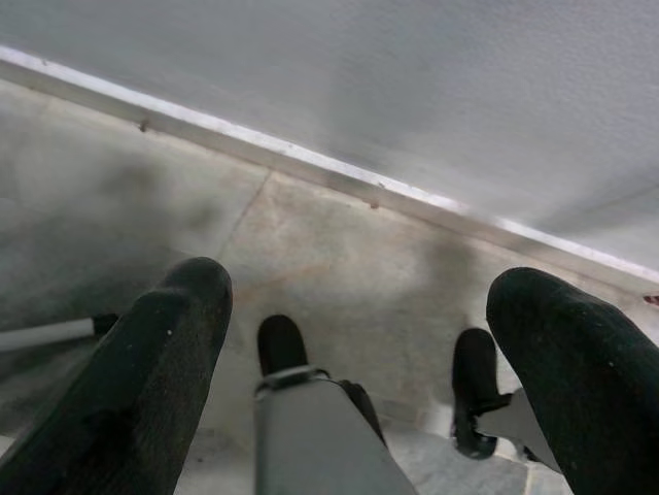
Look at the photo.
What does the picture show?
A downward view of a pale floor meeting a light wall, with dark gripper fingers and black-tipped grey parts in the foreground.
I need to know: is the point at (546, 206) nearer the camera than the point at (592, 274) is? True or false?
true
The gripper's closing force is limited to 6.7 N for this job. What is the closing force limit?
6.7 N
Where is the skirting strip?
Along the wall's base, next to the floor
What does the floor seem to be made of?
Stone, possibly marble
